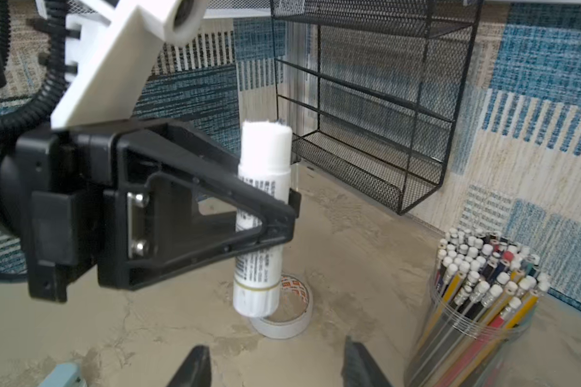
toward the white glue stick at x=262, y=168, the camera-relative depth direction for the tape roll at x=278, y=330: closer
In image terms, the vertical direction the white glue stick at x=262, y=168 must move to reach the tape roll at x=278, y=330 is down.
